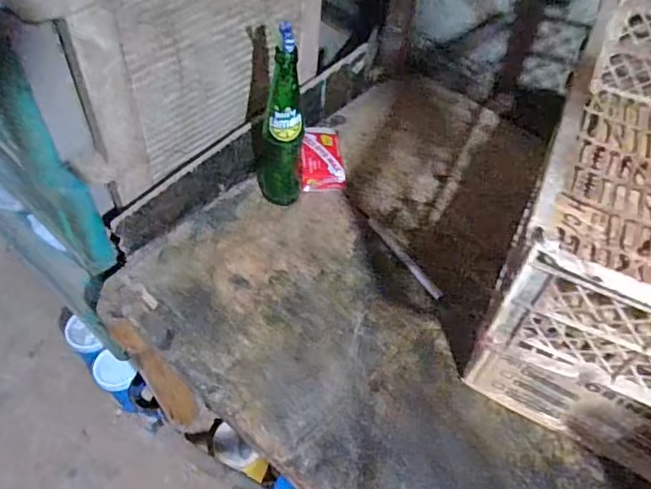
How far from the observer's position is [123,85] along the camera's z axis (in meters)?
0.579

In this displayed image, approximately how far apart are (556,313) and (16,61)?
0.537 metres

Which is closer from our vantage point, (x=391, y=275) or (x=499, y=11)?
(x=391, y=275)

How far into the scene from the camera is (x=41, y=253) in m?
0.877

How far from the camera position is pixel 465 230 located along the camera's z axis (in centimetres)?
77.6

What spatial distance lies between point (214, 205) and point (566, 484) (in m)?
0.543

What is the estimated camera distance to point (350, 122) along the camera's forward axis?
2.931 feet

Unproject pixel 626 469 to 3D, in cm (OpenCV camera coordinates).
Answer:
(32.0, 23.9, 59.0)

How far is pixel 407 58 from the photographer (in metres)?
0.988

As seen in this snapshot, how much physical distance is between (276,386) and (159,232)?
26.2 cm

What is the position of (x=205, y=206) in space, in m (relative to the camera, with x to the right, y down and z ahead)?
(-0.166, -0.052, 0.768)

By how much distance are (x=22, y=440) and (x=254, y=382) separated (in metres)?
0.744

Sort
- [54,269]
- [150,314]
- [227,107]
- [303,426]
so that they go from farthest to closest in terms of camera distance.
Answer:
[54,269]
[227,107]
[150,314]
[303,426]

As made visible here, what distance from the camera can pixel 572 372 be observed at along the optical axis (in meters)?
0.452

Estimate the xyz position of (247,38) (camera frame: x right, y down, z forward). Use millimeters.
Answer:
(-98, -258, 696)

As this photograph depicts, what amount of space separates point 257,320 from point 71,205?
26.7 centimetres

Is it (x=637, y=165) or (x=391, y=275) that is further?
(x=391, y=275)

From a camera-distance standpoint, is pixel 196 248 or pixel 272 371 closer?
pixel 272 371

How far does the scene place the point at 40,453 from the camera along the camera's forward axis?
1.089 meters

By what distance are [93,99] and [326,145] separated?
34.8cm

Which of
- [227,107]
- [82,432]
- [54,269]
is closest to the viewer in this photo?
[227,107]

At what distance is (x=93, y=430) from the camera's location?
43.74 inches

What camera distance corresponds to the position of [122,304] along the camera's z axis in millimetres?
678
